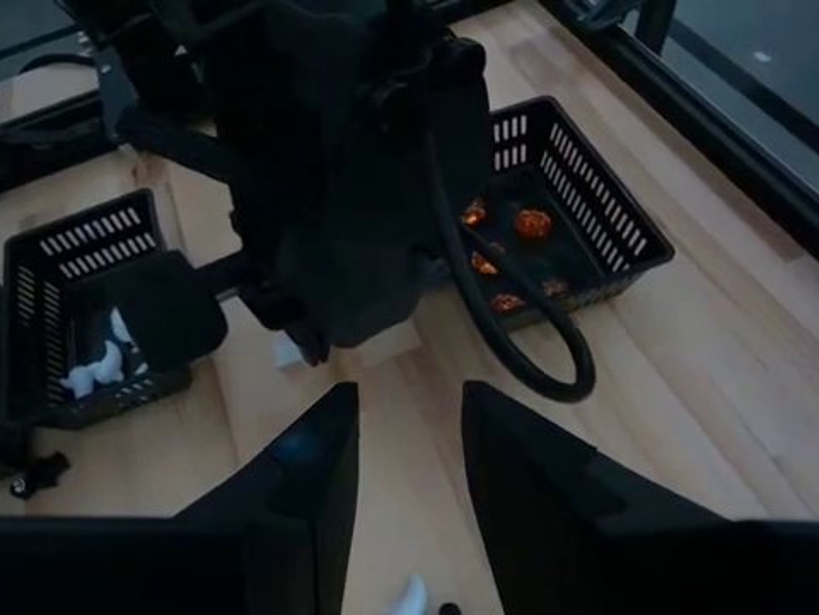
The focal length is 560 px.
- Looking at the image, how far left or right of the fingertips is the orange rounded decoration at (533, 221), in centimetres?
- Best guess: 11.2 centimetres to the right.
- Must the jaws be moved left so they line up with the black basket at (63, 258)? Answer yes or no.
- Yes
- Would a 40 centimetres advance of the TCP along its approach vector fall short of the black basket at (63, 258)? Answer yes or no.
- No
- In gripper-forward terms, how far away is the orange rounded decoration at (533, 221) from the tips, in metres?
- Roughly 0.290 metres.
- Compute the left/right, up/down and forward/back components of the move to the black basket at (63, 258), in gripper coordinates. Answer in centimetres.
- It's 23.0 centimetres to the left, 5.4 centimetres down and 30.6 centimetres forward.
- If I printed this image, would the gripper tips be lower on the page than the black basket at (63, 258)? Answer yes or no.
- Yes.
